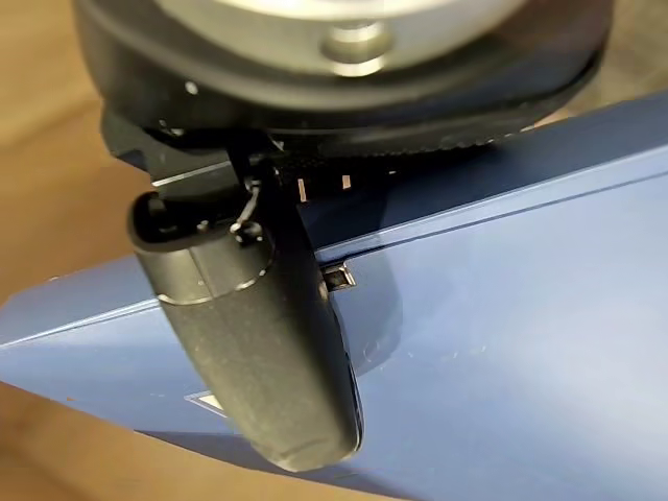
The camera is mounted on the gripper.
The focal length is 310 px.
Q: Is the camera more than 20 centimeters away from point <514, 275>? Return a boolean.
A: false
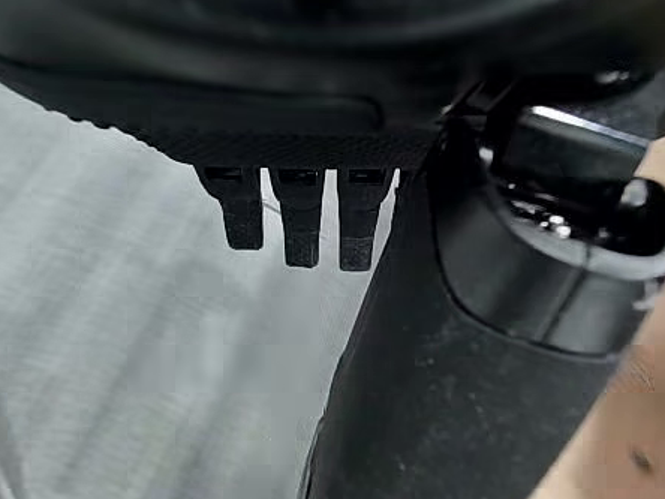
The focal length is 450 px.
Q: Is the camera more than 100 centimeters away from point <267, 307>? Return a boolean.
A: false
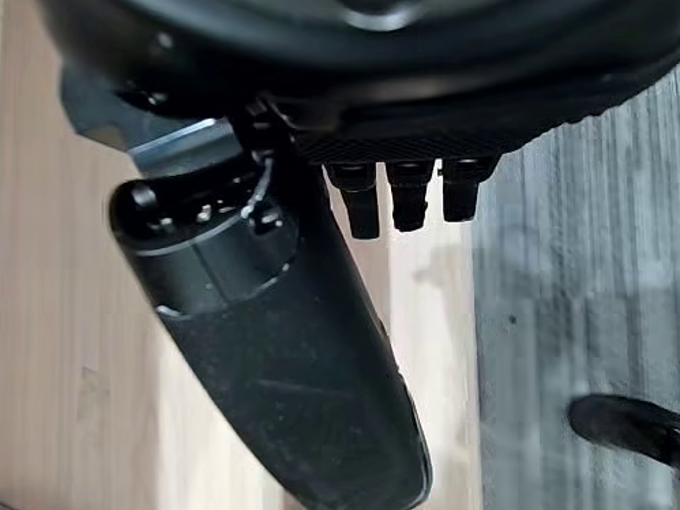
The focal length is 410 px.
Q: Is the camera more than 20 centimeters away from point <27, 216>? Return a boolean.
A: true
